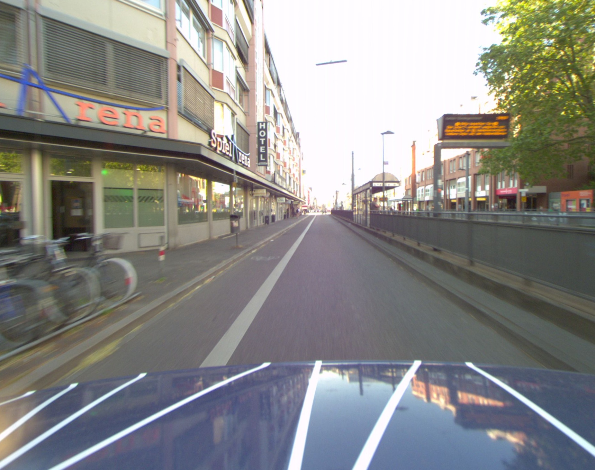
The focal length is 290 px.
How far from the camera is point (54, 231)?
33.2 feet

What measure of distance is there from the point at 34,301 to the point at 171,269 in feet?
14.6

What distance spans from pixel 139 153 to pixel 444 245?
856cm

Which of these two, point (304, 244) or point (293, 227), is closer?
point (304, 244)

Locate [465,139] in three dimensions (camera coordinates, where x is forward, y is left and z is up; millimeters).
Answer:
(6483, -3990, 2255)

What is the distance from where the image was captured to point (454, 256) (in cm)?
568

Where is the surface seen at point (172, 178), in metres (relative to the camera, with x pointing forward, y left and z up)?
(10.24, 4.22, 1.95)

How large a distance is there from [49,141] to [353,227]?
59.3 feet

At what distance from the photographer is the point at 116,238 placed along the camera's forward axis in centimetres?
943

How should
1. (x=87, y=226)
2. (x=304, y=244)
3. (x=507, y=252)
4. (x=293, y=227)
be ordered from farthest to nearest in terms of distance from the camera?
(x=293, y=227)
(x=304, y=244)
(x=87, y=226)
(x=507, y=252)

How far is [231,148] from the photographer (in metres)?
13.1

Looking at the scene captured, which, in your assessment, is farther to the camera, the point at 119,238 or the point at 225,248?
the point at 225,248

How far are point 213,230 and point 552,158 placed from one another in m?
29.8

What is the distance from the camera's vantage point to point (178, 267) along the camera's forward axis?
825cm

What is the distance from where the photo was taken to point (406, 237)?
29.1 ft

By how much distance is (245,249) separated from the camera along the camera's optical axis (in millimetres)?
11530

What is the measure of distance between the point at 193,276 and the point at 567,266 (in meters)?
6.86

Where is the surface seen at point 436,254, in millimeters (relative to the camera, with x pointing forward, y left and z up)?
(6556, -3219, -444)

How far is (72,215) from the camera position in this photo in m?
10.00

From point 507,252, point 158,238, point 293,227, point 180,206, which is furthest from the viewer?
point 293,227

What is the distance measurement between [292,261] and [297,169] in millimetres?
52765

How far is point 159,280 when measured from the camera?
688cm

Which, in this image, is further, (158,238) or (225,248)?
(225,248)
